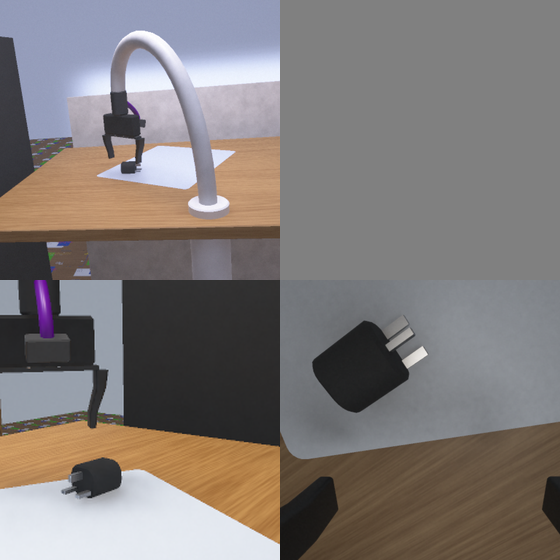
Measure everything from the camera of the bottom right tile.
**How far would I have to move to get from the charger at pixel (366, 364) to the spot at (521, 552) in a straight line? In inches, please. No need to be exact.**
9in.

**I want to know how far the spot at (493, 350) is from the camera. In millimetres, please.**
133mm.

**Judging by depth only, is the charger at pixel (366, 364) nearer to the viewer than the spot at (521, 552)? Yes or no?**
Yes.

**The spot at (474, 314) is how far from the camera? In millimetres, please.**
128mm.

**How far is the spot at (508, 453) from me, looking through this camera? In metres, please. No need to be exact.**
0.15m.

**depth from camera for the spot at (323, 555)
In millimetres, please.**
204mm.

